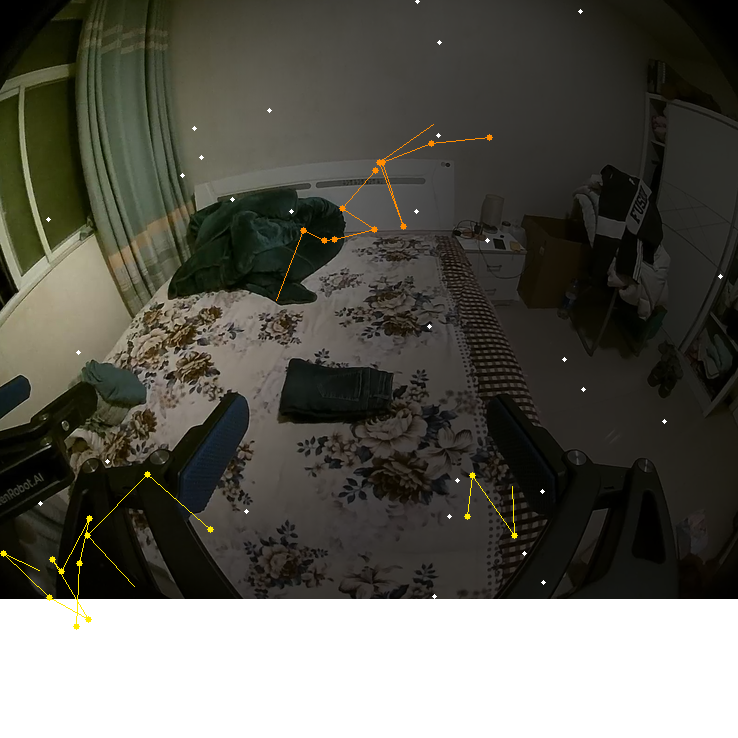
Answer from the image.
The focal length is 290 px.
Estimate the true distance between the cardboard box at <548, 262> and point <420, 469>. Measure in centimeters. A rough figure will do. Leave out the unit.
174
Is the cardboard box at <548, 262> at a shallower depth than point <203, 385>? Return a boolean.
False
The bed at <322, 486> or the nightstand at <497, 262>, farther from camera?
nightstand
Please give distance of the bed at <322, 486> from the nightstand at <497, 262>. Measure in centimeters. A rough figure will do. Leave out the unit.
173
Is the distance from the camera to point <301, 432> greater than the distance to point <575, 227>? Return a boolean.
False
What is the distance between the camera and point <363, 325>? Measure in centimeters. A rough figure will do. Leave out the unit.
115
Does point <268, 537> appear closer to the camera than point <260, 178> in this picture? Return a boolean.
True
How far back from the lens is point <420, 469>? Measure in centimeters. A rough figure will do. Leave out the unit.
66
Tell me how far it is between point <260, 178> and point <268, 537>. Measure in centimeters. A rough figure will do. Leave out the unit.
207
